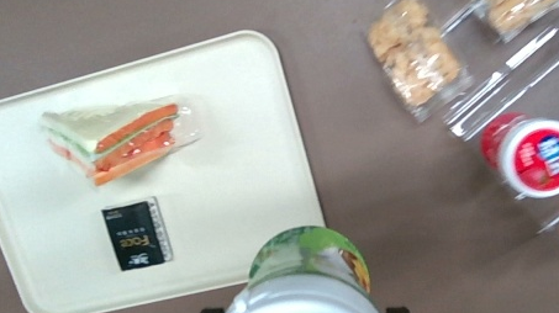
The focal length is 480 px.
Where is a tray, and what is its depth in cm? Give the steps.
Location: (232, 189)
Opposite edges: (111, 69), (176, 296)
Apparent size = √((176 − 111)² + (296 − 69)²) = 236 px
Real size ≈ 26.8 cm
Depth = focal length × real size / apparent size = 480 × 26.8 / 236 = 54.5 cm
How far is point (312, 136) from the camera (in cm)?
51.3
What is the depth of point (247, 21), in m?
0.498
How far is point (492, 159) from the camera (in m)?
0.372
